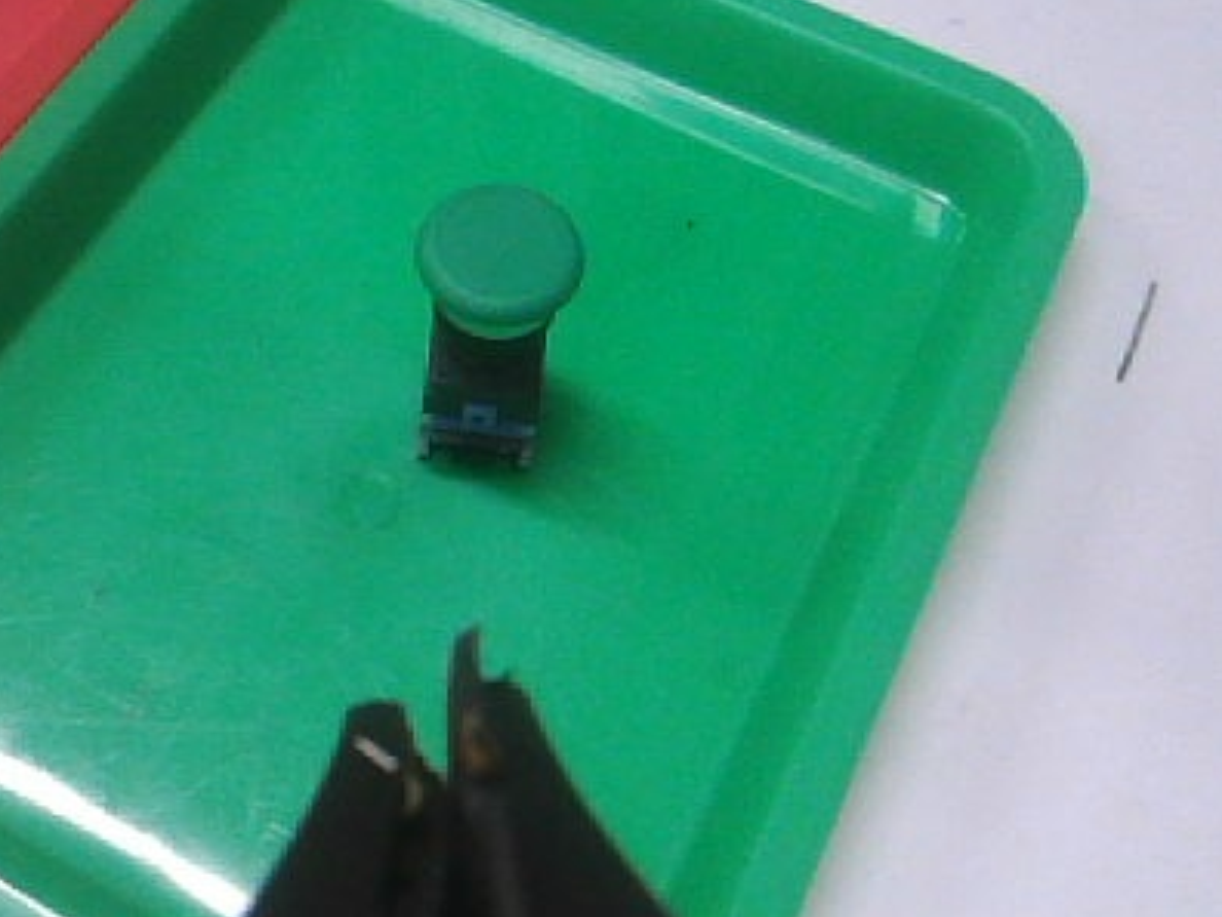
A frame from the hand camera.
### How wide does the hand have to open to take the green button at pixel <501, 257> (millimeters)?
37 millimeters

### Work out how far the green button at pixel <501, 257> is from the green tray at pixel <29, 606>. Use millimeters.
143 millimeters

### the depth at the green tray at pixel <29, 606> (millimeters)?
371 millimeters

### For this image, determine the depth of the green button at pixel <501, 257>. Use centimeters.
33.9 centimeters

